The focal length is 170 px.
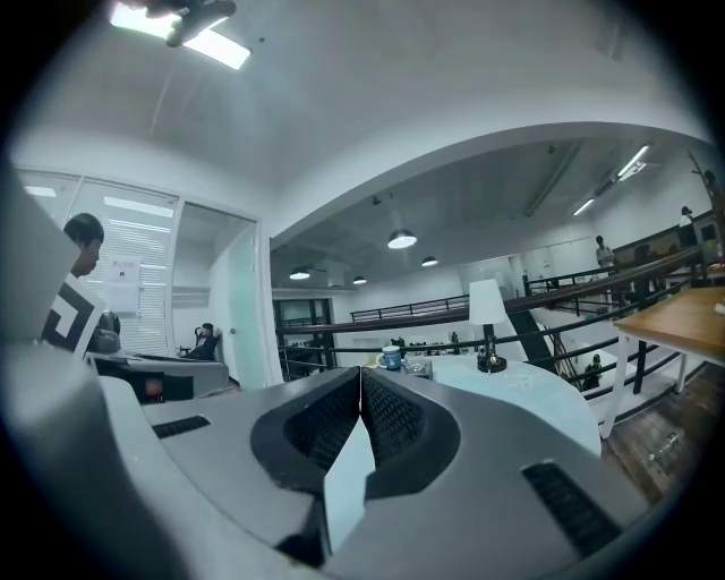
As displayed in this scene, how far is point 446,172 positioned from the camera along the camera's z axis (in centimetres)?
261.5

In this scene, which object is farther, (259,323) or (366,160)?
(259,323)

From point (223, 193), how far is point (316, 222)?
3.885ft

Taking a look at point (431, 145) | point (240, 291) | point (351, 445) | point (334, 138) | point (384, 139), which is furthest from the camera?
point (240, 291)

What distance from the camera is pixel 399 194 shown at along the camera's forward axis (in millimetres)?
3136

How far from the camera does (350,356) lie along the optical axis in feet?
23.791

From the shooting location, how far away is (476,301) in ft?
2.067

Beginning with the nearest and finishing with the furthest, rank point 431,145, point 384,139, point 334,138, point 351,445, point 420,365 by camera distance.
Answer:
point 351,445, point 420,365, point 431,145, point 384,139, point 334,138

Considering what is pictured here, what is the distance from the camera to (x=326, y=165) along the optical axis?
162.4 cm

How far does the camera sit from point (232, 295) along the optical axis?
207.2cm

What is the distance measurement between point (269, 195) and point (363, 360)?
7196mm

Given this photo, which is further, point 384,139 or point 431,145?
point 384,139

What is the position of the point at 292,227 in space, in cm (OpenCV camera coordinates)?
(-81.5, -69.8, 184.5)

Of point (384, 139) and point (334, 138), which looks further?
point (334, 138)

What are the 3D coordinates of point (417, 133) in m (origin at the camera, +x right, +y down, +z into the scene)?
(0.448, -1.277, 1.098)

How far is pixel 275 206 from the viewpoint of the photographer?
2.090 m

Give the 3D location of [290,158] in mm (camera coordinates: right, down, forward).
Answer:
(-1056, -1881, 2035)

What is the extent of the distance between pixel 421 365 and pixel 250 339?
1.963m

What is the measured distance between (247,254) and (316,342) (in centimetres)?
535.1

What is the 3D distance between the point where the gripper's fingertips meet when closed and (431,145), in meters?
1.558

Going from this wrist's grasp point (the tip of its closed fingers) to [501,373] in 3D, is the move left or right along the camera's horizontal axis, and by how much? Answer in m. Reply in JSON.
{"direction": "right", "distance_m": 0.554}

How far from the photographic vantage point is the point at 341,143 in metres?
1.543

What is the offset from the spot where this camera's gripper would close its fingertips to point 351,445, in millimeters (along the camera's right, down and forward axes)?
(-23, 356, 242)

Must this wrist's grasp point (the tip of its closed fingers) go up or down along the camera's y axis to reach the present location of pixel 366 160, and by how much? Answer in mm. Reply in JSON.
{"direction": "up", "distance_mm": 1202}

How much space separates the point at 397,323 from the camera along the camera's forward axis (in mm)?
1205

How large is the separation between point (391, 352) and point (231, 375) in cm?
350.8

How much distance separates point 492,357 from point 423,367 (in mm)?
306
